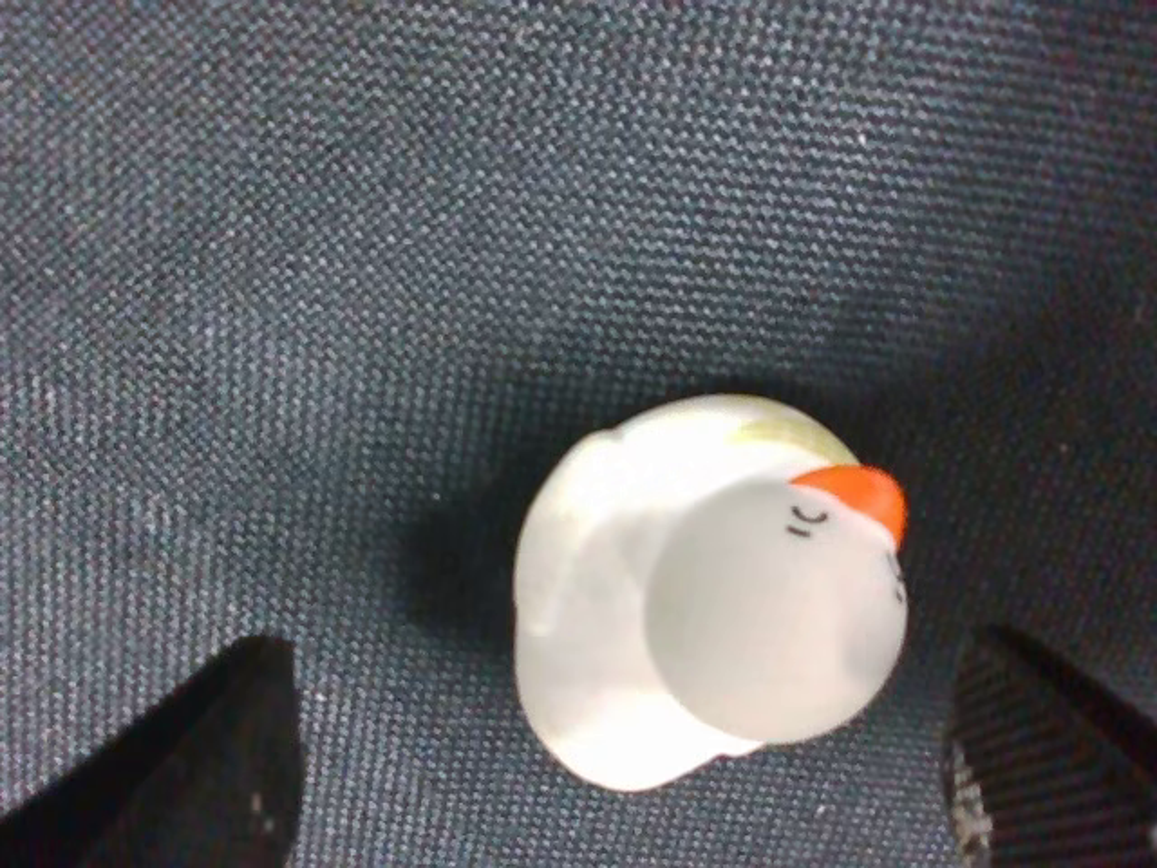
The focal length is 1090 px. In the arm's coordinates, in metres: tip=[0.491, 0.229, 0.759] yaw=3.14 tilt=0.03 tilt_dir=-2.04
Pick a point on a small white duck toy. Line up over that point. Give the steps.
Small white duck toy: pixel (705, 606)
Where the gripper would land: (618, 703)
Error right in the image ~ 0.008 m
Error up in the image ~ 0.017 m
Image right, in the arm's axes = (cos(yaw), sin(yaw)) = (cos(3.14), sin(3.14)) = (-1.000, 0.002)
Image up, in the arm's axes = (-sin(yaw), cos(yaw)) = (-0.002, -1.000)
Move = error right * image right + error up * image up = 0.008 * (-1.000, 0.002) + 0.017 * (-0.002, -1.000) = (-0.008, -0.017) m
Target = tip + move = (0.491, 0.229) + (-0.008, -0.017) = (0.483, 0.212) m
Distance to move = sqrt((-0.008)**2 + (-0.017)**2) = 0.019 m
Lined up already (within 0.02 m)? 0.019 < 0.02, so yes
